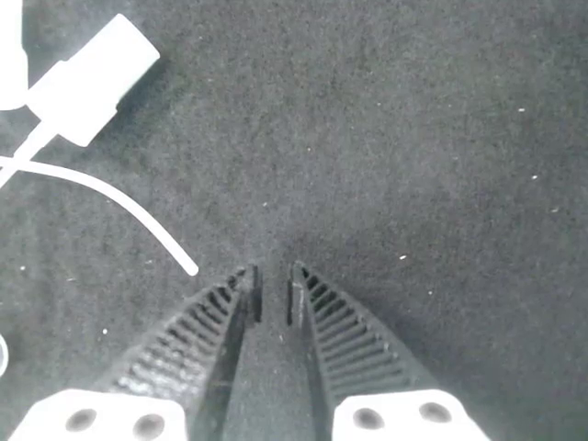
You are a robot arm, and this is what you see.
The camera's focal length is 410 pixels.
the surface at x=356, y=415/the surface at x=409, y=135 farther from lens:
the surface at x=409, y=135
the surface at x=244, y=245 z-depth:
14.6 centimetres
the surface at x=379, y=158 z distance from camera:
14.5 centimetres
